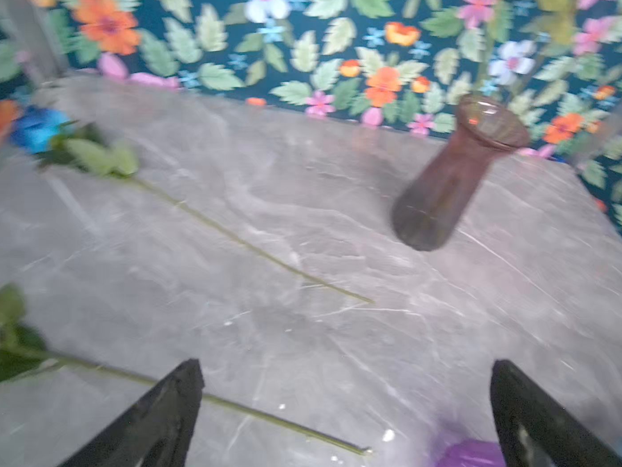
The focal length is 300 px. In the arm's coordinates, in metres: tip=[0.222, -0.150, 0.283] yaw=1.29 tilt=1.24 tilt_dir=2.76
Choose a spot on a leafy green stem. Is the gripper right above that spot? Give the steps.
Leafy green stem: at (231, 406)
Going straight down, the gripper lands at: (269, 461)
Gap right in the picture: about -0.046 m
Gap up in the picture: about 0.040 m
Picture right, in the arm's axes = (cos(yaw), sin(yaw)) = (cos(1.29), sin(1.29)) = (0.277, 0.961)
Picture up, in the arm's axes = (-sin(yaw), cos(yaw)) = (-0.961, 0.277)
Move = gap right * picture right + gap up * picture up = -0.046 * (0.277, 0.961) + 0.040 * (-0.961, 0.277) = (-0.051, -0.033) m
Goal = tip + move = (0.222, -0.150) + (-0.051, -0.033) = (0.171, -0.183) m
Distance to move = sqrt((-0.051)^2 + (-0.033)^2) = 0.061 m
Lined up (within 0.02 m)? 0.061 >= 0.02, so no
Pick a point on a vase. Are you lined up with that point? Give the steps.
Vase: at (489, 135)
Going straight down, the gripper lands at: (269, 461)
Gap right in the picture: about 0.192 m
Gap up in the picture: about 0.281 m
Picture right, in the arm's axes = (cos(yaw), sin(yaw)) = (cos(1.29), sin(1.29)) = (0.277, 0.961)
Picture up, in the arm's axes = (-sin(yaw), cos(yaw)) = (-0.961, 0.277)
Move = gap right * picture right + gap up * picture up = 0.192 * (0.277, 0.961) + 0.281 * (-0.961, 0.277) = (-0.217, 0.262) m
Goal = tip + move = (0.222, -0.150) + (-0.217, 0.262) = (0.005, 0.112) m
Distance to move = sqrt((-0.217)^2 + 0.262^2) = 0.340 m
Lined up (within 0.02 m)? 0.340 >= 0.02, so no
